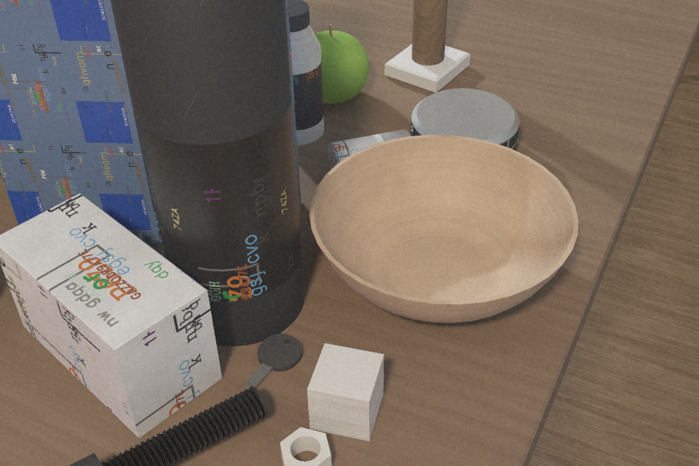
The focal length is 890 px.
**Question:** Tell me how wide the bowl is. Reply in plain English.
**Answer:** The span of the bowl from edge to edge is 167 mm.

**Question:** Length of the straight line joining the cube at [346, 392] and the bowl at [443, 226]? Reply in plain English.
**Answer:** The actual distance between the cube at [346, 392] and the bowl at [443, 226] is close to 191 mm.

